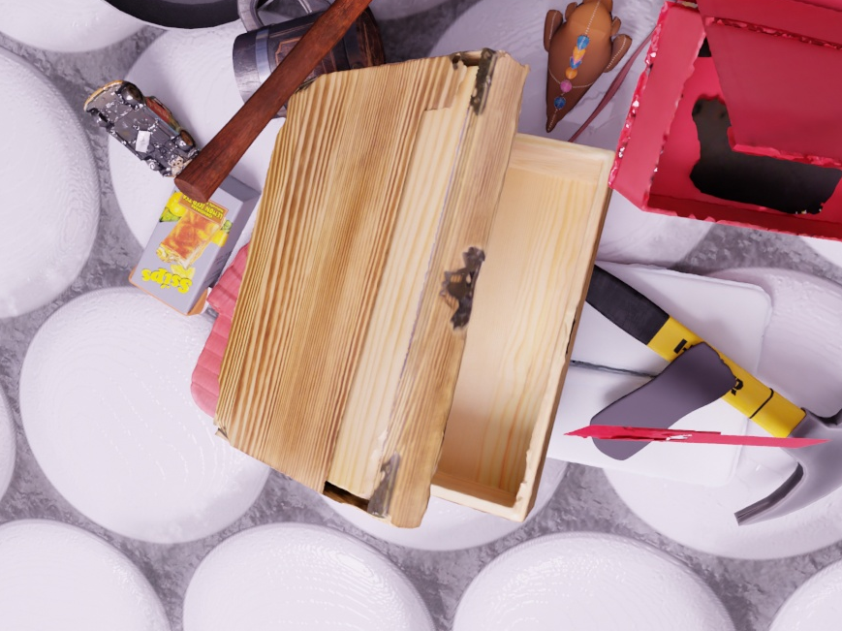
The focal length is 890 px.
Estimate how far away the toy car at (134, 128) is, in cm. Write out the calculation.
Edge pixels: (96, 89), (187, 164)
True size ≈ 10.4 cm
Size in the image = sqrt((187 - 96)^2 + (164 - 89)^2) = 118 px
Distance from the camera = focal length * true size / size in the image = 890 * 10.4 / 118 = 78.4 cm
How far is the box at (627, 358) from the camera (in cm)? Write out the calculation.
Edge pixels: (681, 272), (642, 477)
True size ≈ 18.0 cm
Size in the image = sqrt((681 - 642)^2 + (477 - 272)^2) = 209 px
Distance from the camera = focal length * true size / size in the image = 890 * 18.0 / 209 = 76.7 cm
